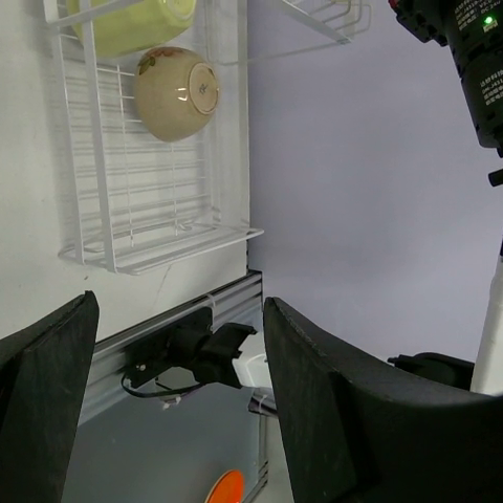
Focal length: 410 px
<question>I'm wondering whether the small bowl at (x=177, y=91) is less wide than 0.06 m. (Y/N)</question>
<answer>N</answer>
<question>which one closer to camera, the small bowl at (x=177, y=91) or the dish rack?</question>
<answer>The small bowl is closer to the camera.</answer>
